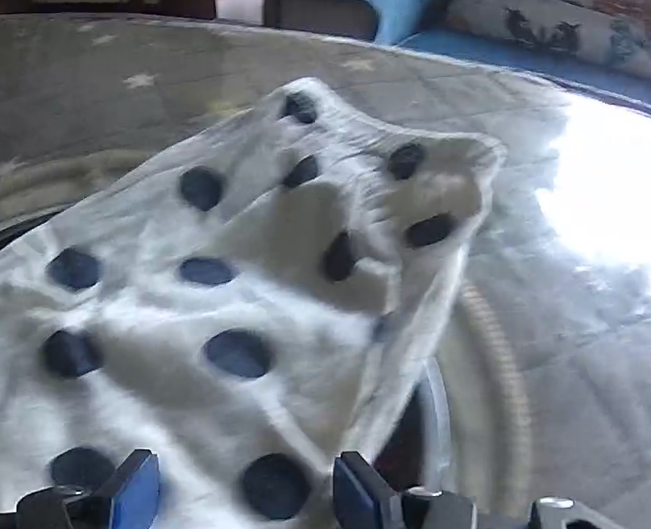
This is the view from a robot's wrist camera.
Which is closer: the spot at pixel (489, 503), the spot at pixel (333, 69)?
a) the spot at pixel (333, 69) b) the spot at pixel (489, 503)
b) the spot at pixel (489, 503)
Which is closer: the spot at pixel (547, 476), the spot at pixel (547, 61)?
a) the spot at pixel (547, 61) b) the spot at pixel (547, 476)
b) the spot at pixel (547, 476)
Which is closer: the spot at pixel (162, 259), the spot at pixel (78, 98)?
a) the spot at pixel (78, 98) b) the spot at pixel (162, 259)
b) the spot at pixel (162, 259)
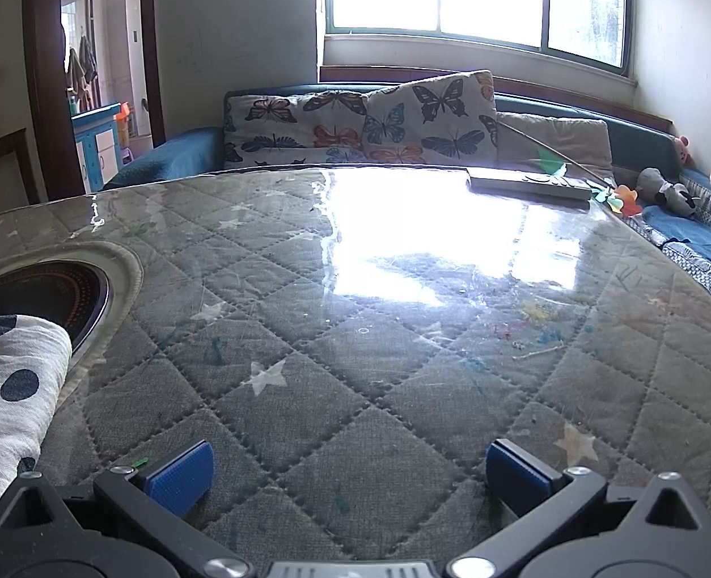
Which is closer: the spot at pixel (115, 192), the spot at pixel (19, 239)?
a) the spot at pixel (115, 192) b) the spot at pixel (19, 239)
b) the spot at pixel (19, 239)
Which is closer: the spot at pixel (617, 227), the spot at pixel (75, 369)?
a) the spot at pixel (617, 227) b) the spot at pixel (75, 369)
b) the spot at pixel (75, 369)
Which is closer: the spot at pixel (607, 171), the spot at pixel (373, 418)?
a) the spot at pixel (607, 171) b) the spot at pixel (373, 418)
b) the spot at pixel (373, 418)
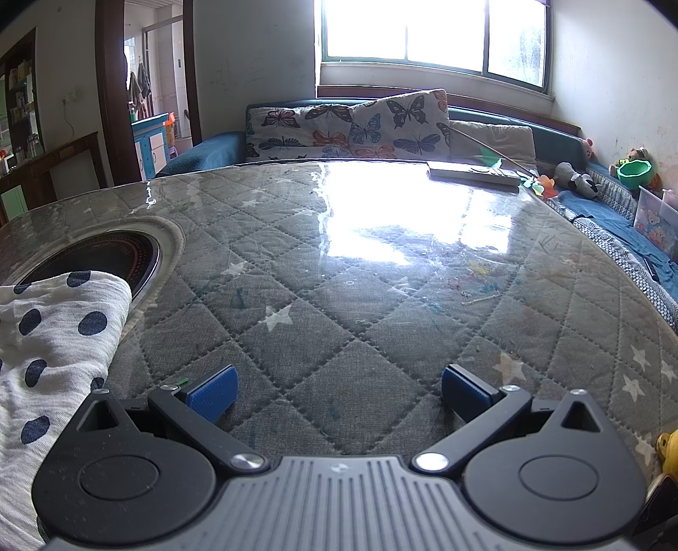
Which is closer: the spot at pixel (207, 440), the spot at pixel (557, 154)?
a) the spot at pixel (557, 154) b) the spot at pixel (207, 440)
b) the spot at pixel (207, 440)
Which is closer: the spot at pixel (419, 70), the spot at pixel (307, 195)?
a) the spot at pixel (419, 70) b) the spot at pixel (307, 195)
b) the spot at pixel (307, 195)
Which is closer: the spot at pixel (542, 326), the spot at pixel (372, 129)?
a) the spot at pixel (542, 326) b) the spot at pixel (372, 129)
a) the spot at pixel (542, 326)
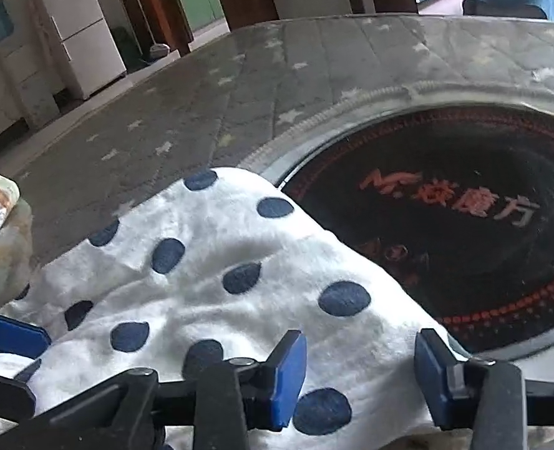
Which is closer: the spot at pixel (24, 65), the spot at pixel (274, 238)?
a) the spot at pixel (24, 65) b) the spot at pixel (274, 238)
b) the spot at pixel (274, 238)
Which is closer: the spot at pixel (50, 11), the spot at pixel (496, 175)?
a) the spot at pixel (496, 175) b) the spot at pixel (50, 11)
a) the spot at pixel (496, 175)
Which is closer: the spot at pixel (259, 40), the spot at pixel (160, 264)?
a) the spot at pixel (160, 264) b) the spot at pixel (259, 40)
a) the spot at pixel (160, 264)
